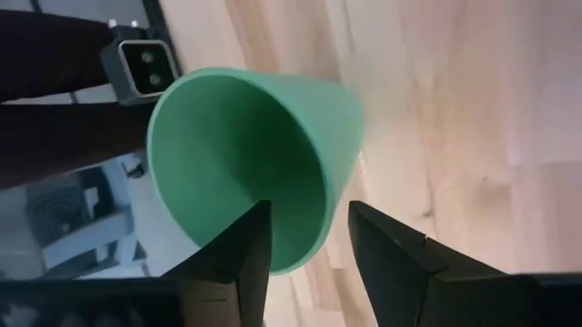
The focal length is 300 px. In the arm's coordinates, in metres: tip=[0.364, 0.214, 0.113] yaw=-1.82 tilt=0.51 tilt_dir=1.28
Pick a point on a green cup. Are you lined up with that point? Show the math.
Green cup: pixel (255, 133)
Going straight down, the gripper lands at: (386, 140)
Offset right in the image ≈ -0.061 m
Offset up in the image ≈ 0.012 m
Image right, in the arm's axes = (cos(yaw), sin(yaw)) = (cos(-1.82), sin(-1.82)) = (-0.247, -0.969)
Image up, in the arm's axes = (-sin(yaw), cos(yaw)) = (0.969, -0.247)
Move = offset right × image right + offset up × image up = -0.061 × (-0.247, -0.969) + 0.012 × (0.969, -0.247) = (0.027, 0.056) m
New position = tip + move = (0.364, 0.214) + (0.027, 0.056) = (0.391, 0.270) m
Length of the move = √(0.027² + 0.056²) = 0.062 m
Lined up (within 0.02 m)? 0.062 ≥ 0.02, so no
